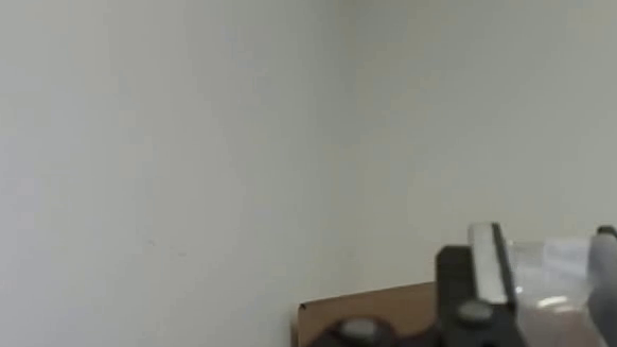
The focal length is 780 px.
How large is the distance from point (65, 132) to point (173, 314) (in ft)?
0.851

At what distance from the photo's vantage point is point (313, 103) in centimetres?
141.2

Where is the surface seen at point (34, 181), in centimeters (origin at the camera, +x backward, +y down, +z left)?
(-76.4, 0.8, 25.2)

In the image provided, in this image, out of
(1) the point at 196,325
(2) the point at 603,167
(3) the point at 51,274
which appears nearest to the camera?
(3) the point at 51,274

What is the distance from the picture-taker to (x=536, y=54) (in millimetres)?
1386

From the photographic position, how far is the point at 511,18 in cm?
142.7

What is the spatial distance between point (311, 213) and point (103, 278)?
1.824ft

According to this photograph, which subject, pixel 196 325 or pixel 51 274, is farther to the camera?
pixel 196 325

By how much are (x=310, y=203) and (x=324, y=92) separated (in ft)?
0.780

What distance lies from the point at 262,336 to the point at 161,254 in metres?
0.263

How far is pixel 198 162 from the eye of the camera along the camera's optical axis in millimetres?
1035

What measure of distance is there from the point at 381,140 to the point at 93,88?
741 mm

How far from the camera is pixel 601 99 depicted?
1.312m

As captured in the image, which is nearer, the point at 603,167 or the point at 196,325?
the point at 196,325

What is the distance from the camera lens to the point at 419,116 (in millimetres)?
1474

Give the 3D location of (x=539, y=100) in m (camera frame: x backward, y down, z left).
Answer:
(-1.366, -0.133, -0.415)

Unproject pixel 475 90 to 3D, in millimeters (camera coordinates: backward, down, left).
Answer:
(-1429, -155, -312)

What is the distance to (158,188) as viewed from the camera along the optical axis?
3.112ft

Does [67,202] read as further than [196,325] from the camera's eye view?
No

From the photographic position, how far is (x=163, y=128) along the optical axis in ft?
3.191

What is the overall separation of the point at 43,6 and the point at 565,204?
892 millimetres

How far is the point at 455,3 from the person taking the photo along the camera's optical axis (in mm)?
1493

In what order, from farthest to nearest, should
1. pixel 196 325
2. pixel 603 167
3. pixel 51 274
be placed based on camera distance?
1. pixel 603 167
2. pixel 196 325
3. pixel 51 274
